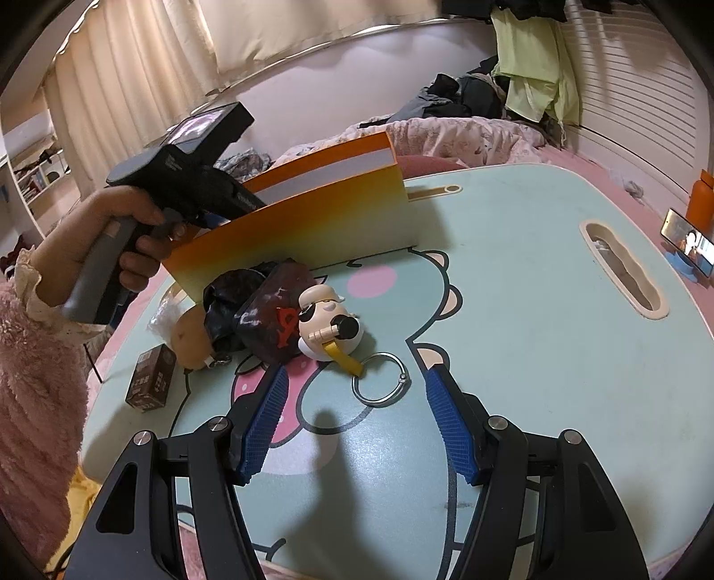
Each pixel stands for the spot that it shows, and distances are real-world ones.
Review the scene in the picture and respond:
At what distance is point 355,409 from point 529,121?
1148mm

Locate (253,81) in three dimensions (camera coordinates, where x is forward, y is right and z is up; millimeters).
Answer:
(1018, -562, 1190)

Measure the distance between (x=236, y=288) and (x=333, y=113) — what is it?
54.72 inches

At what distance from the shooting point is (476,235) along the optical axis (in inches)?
7.72

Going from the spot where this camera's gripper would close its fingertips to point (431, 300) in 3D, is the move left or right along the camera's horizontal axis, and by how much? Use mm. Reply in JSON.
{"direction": "right", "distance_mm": 42}

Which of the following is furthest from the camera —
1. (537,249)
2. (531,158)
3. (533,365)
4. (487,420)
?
(531,158)

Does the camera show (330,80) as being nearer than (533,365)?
No

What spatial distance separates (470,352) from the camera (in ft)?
0.431

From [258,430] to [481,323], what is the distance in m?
0.120

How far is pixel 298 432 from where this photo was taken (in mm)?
132

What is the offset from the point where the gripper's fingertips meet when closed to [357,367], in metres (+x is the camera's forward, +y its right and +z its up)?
(0.013, -0.003, 0.006)

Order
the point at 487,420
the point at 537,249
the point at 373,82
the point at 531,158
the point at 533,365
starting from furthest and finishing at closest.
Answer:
the point at 373,82, the point at 531,158, the point at 537,249, the point at 533,365, the point at 487,420

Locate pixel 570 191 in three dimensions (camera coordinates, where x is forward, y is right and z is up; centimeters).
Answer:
(20.0, 20.9, 11.6)

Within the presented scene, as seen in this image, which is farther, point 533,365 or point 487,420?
point 533,365

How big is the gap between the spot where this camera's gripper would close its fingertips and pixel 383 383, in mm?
13

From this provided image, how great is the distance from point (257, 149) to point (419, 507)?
5.503 ft

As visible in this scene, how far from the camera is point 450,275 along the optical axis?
0.175m

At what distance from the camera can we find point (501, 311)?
14.1 centimetres

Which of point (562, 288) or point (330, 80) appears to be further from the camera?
point (330, 80)

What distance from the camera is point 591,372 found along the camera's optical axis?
0.317ft

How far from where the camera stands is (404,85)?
3.323ft

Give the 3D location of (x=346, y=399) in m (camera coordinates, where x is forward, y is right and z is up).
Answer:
(0.137, -0.007, -0.047)

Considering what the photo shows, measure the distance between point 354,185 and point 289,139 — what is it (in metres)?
1.431

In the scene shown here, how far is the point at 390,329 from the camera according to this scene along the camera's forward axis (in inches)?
6.30

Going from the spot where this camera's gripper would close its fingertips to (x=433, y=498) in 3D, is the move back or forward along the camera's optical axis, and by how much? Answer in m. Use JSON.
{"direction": "back", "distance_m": 0.038}

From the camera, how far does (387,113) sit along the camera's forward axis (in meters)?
1.134

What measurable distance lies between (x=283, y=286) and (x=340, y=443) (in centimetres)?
9.7
